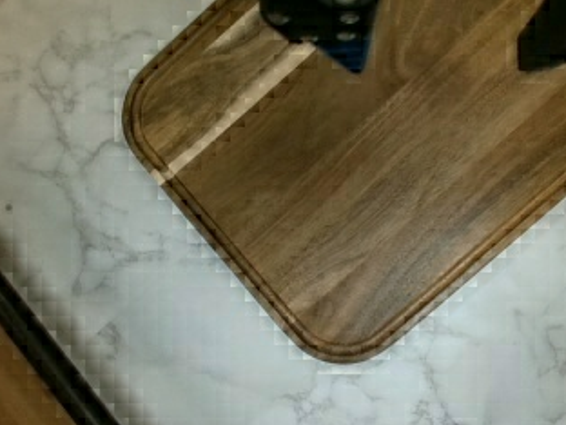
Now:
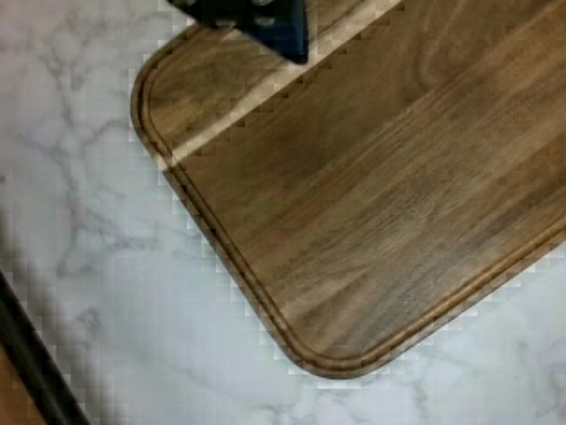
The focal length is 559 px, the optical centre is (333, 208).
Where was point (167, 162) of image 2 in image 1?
[164, 176]
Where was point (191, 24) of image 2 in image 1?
[173, 38]
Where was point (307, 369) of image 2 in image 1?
[319, 357]
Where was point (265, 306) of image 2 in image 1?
[273, 303]
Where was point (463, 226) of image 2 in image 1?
[451, 208]
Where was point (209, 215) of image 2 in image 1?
[210, 222]
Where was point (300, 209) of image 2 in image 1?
[296, 208]
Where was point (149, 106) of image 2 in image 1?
[141, 123]
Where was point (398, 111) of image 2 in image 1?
[379, 105]
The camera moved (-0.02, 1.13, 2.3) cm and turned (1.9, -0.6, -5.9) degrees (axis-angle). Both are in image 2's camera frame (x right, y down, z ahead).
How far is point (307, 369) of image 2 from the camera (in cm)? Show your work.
Same point in image 1: (319, 357)
Lens distortion: small
Corrected for the turn = (319, 357) rotated by (-1.9, 0.6, 5.9) degrees = (308, 375)
Disparity in y = 375 - 369 = 6 px, too small to triangulate
Estimated depth ≈ 41.9 cm
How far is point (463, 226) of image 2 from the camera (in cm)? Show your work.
Same point in image 1: (451, 208)
Lens distortion: small
Corrected for the turn = (451, 208) rotated by (-1.9, 0.6, 5.9) degrees = (456, 239)
Disparity in y = 239 - 226 = 13 px
Pixels from centre = 239 - 208 = 31 px
Depth = (focal length × move down - pixels from centre × move ahead) / disparity = (559 × 1.13 - 31 × 2.3) / 13 = (631.67 - 71.3) / 13 = 560.37 / 13 = 43.1 cm
